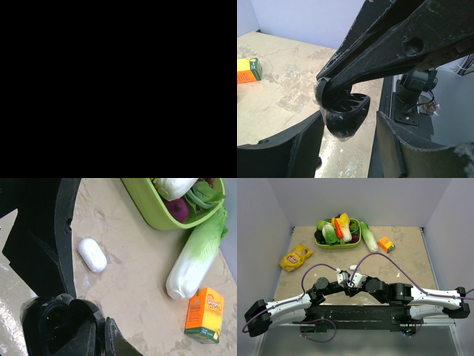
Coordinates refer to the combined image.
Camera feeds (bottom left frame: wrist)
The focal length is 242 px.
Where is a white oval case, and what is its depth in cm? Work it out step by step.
Position in the image: (92, 255)
Edges: (82, 239), (102, 271)
Size in the image = sqrt((102 - 82)^2 + (271 - 239)^2) = 38 px
True size: about 6.9 cm
Distance = focal length * true size / size in the image = 242 * 6.9 / 38 = 43.9 cm
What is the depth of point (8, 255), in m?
0.165
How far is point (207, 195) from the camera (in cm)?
58.5
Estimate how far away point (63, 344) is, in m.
0.143
